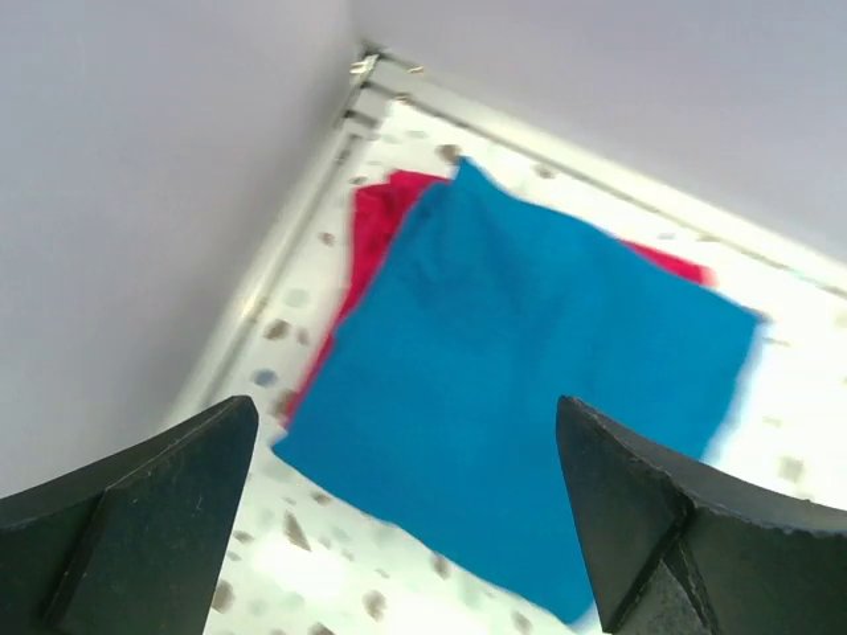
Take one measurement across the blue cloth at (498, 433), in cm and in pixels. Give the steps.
True span ~ 24.8 cm
Edge pixels: (434, 550), (607, 236)
Span in pixels = sqrt((607 - 434)**2 + (550 - 236)**2) = 359 px
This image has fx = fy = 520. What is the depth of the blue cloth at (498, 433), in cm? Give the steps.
Distance = focal length * true span / span in pixels = 520 * 24.8 / 359 = 35.9 cm
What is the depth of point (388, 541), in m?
0.35
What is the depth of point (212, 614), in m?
0.34
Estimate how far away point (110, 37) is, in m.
0.21
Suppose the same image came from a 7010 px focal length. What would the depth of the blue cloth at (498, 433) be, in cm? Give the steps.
Distance = focal length * true span / span in pixels = 7010 * 24.8 / 359 = 484.3 cm
